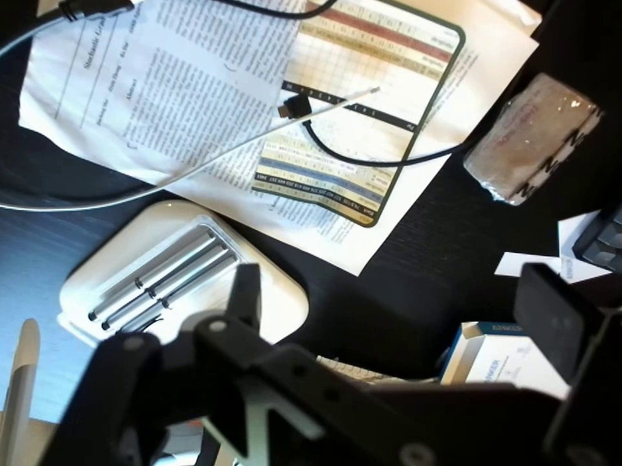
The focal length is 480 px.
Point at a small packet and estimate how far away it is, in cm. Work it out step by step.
Position in the image: (532, 139)
Edges: (501, 112), (558, 164)
Size in the image = sqrt((558 - 501)**2 + (164 - 112)**2) = 77 px
True size ~ 4.9 cm
Depth = focal length * true size / size in the image = 480 * 4.9 / 77 = 30.5 cm
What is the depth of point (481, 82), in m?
0.319
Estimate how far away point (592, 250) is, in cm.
38.3
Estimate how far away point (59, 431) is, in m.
0.083
